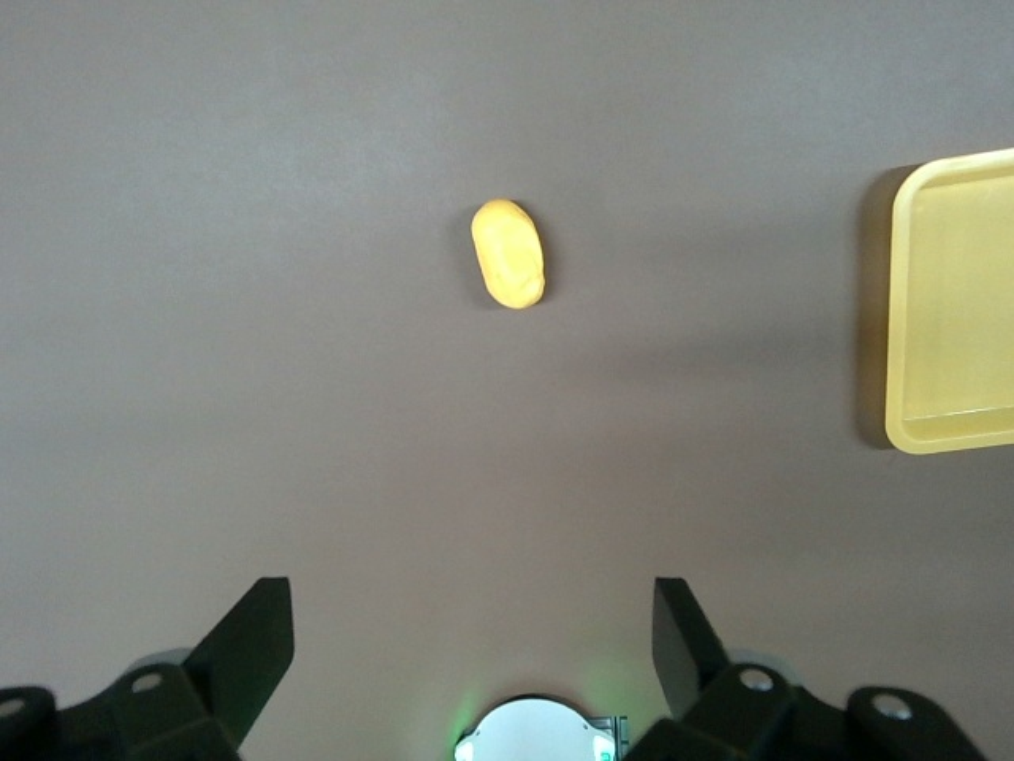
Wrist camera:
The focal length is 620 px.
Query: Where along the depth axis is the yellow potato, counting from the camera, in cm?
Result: around 50.6 cm
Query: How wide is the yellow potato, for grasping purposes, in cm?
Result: around 5.3 cm
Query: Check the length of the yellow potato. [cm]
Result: around 9.2 cm
